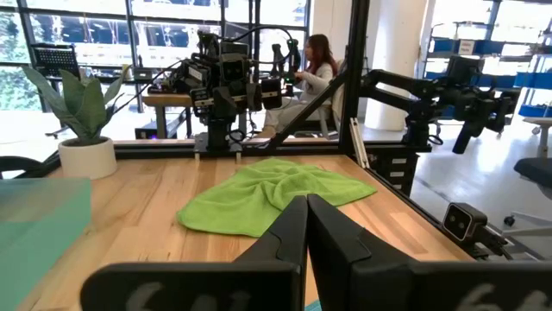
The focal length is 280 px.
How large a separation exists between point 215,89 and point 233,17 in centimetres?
328.6

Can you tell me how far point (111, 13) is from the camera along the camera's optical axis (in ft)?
11.09

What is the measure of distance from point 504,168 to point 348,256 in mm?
3928

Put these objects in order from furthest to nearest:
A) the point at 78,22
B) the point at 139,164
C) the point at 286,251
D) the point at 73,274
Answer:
the point at 78,22 → the point at 139,164 → the point at 73,274 → the point at 286,251

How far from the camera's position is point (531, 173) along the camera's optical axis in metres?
1.56

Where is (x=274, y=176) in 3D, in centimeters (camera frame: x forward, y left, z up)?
(60.3, 0.8, -4.0)

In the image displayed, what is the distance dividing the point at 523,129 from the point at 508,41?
51.83 inches

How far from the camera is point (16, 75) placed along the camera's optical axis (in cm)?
334.9

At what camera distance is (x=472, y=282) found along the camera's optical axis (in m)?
0.04

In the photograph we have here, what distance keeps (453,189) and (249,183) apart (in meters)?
2.56

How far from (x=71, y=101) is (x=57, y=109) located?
0.03m

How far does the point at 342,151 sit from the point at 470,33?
13.769ft

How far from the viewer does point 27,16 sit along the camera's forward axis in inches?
129.26

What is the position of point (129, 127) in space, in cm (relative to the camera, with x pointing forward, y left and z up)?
(279.7, 149.9, 31.0)

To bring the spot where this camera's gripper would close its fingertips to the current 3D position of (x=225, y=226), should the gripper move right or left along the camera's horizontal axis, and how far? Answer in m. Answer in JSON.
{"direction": "left", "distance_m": 0.093}

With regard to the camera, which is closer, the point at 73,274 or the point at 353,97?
the point at 73,274

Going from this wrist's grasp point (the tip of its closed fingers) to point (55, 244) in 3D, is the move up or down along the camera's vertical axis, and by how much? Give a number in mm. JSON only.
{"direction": "down", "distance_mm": 90}

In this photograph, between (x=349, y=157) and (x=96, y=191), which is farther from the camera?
(x=349, y=157)

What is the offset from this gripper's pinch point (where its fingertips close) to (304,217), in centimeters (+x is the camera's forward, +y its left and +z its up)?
(-2.6, 0.2, 0.1)

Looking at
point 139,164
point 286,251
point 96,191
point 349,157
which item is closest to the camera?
point 286,251

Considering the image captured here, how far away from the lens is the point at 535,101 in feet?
11.92

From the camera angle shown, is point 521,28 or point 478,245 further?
point 521,28

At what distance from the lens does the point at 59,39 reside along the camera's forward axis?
3.38m

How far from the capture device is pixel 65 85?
0.54 meters

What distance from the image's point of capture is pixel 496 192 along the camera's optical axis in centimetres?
248.6

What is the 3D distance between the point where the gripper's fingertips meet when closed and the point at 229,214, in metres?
0.38

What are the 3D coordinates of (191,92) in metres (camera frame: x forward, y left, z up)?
(0.553, 0.172, 0.130)
